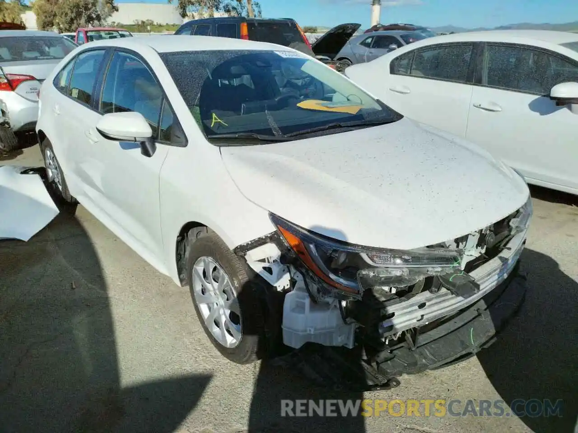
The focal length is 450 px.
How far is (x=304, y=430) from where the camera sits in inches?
86.0

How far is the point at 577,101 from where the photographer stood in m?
3.92

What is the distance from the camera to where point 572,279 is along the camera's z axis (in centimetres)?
334

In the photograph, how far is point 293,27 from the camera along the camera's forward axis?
10141mm

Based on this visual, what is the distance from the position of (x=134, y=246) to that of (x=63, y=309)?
62 cm

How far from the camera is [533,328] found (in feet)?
9.36

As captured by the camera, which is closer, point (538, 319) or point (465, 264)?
point (465, 264)

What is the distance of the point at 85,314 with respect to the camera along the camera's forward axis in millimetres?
3002

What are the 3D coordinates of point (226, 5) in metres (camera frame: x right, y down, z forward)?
(-5.22, -17.74, 37.91)

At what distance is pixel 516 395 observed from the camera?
7.77 ft

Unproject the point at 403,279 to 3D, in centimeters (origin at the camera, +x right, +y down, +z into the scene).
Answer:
(49, 27, 192)

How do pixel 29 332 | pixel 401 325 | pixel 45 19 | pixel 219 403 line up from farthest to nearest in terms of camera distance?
pixel 45 19, pixel 29 332, pixel 219 403, pixel 401 325

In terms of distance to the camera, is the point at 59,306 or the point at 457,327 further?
the point at 59,306

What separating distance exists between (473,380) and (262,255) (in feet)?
4.57

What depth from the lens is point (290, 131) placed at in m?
2.69

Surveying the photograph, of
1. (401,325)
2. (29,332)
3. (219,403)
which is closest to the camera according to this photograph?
(401,325)

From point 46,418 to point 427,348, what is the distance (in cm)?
191

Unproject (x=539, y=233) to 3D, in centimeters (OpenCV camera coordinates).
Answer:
(224, 15, 403)

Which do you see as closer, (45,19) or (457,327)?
(457,327)

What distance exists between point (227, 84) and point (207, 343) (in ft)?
5.35

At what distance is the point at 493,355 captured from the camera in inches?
104

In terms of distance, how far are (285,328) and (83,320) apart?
1.60 metres

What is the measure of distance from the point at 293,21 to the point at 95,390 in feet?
31.4
